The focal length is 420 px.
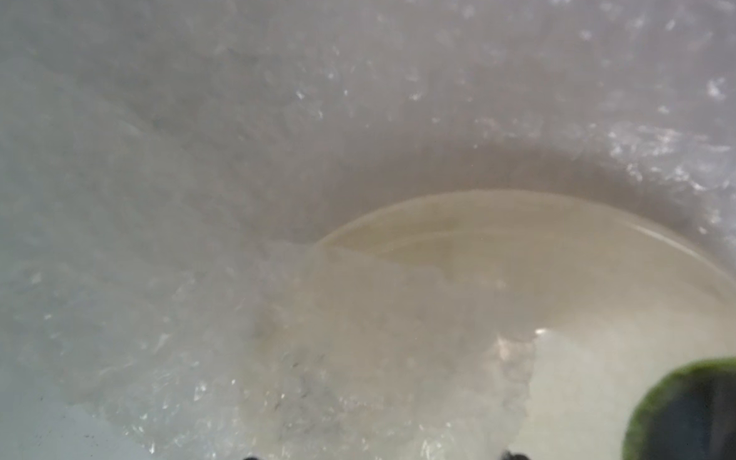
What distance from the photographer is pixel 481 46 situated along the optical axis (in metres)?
0.093

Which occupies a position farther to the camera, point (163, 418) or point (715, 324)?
point (163, 418)

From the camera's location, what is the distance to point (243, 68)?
0.370 ft

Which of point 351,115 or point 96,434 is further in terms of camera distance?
point 96,434

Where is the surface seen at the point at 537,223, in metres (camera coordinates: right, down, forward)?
(0.043, -0.001, 0.104)

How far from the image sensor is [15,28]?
0.131 meters

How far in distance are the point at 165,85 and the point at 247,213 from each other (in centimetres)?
4.0

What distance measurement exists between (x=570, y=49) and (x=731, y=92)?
0.032 m

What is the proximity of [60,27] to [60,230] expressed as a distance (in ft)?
0.220

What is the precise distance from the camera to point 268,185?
12.4 cm

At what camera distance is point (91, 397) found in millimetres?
194

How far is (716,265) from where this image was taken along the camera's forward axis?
94 millimetres

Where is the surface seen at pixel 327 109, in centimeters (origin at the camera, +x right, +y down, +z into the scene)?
(-1.0, -2.9, 11.0)

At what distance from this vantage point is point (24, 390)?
0.689 ft

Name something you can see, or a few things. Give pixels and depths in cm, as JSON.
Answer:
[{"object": "cream plate", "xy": [606, 294], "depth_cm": 10.6}]

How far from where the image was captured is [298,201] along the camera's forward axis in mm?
123

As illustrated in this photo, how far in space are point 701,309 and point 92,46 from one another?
176 millimetres
